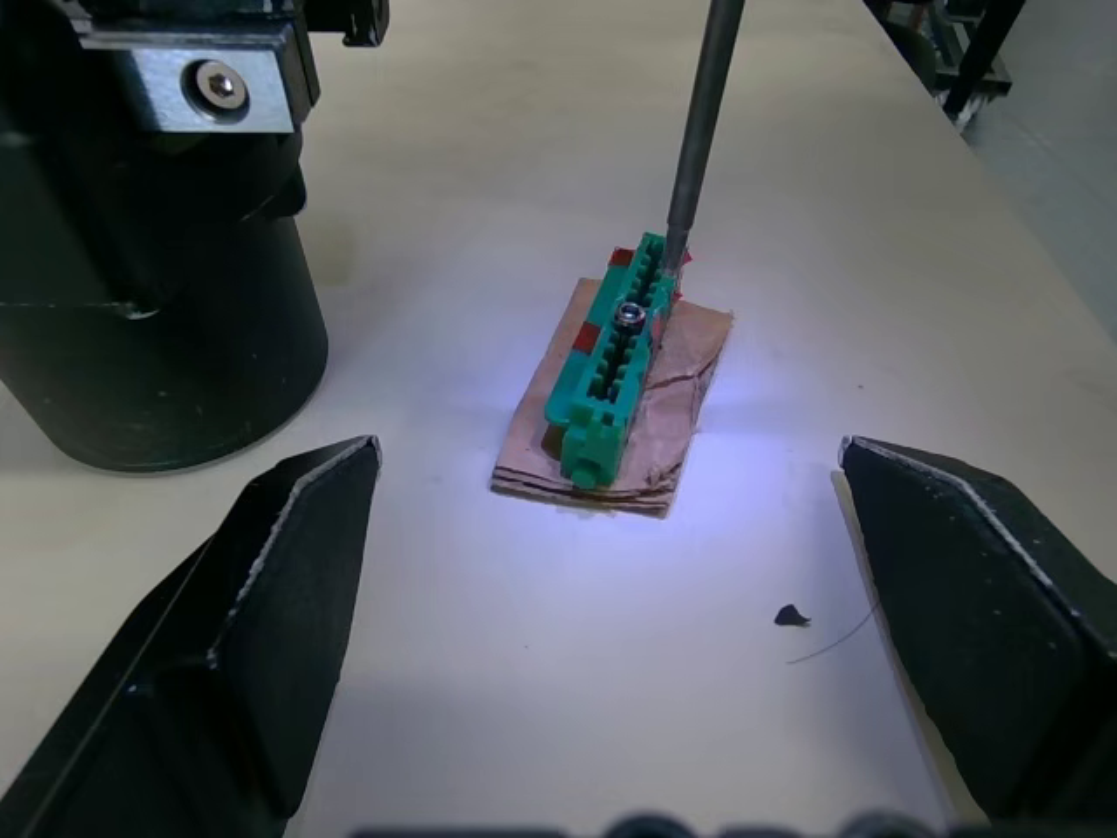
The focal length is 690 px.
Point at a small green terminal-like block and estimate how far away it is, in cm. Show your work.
Pixel: (596, 397)
Edge pixels: (572, 346), (649, 371)
Size in the image = sqrt((649 - 572)^2 + (371 - 346)^2) = 81 px
True size: about 1.2 cm
Distance from the camera = focal length * true size / size in the image = 690 * 1.2 / 81 = 10.2 cm
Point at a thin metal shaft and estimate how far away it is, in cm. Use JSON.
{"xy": [695, 166], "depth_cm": 9.0}
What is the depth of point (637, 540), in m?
0.097
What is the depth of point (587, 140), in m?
0.168
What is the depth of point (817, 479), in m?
0.104
